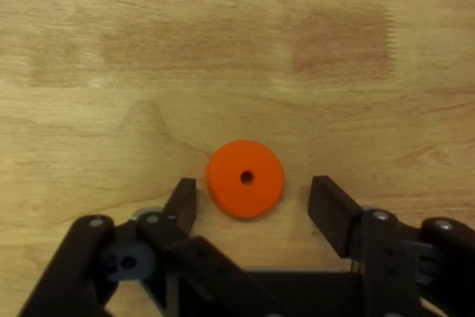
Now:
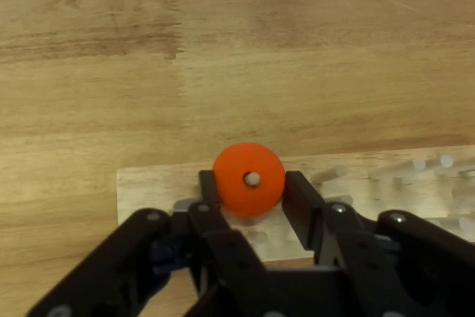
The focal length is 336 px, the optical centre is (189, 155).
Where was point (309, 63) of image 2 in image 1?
out of view
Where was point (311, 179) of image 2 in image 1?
moved
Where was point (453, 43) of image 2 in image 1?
out of view
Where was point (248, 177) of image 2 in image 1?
moved
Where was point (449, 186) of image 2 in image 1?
out of view
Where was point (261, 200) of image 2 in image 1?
moved
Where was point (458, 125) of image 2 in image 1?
out of view
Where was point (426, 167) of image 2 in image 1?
out of view
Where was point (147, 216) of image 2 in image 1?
on the gripper
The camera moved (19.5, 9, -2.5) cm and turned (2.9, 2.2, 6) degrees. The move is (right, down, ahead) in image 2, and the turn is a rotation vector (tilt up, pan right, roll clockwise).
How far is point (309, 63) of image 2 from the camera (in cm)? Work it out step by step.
Same point in image 1: out of view, so can't triangulate
Estimated depth ≈ 21.1 cm
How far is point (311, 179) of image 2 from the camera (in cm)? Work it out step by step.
Same point in image 1: it moved, so can't triangulate
Estimated depth ≈ 17.6 cm
